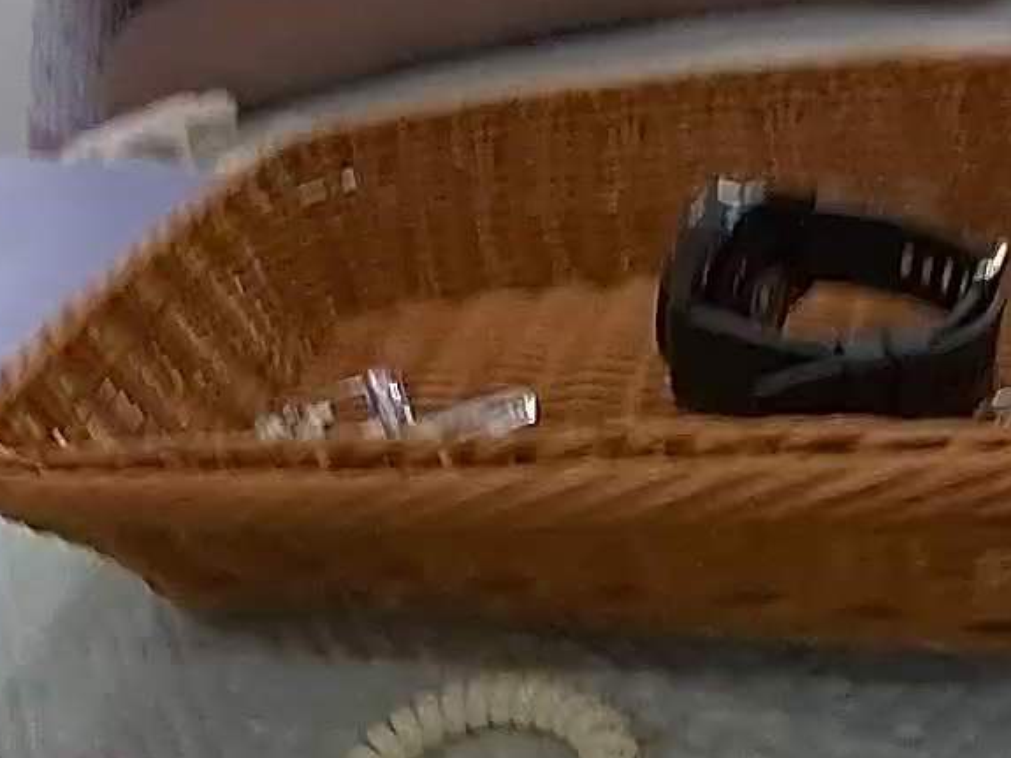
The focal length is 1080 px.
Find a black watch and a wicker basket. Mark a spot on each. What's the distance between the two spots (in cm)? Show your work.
Black watch: at (753, 247), depth ~ 21.3 cm
Wicker basket: at (479, 247), depth ~ 32.0 cm
Offset across the image ~ 7.6 cm
Depth offset = 32.0 - 21.3 = 10.7 cm
Straight-line distance = sqrt(offset across the image**2 + depth offset**2) = sqrt(7.6**2 + 10.7**2) = 13.1 cm
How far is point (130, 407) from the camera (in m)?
0.260
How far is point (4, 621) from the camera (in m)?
0.271
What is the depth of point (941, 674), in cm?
18.9
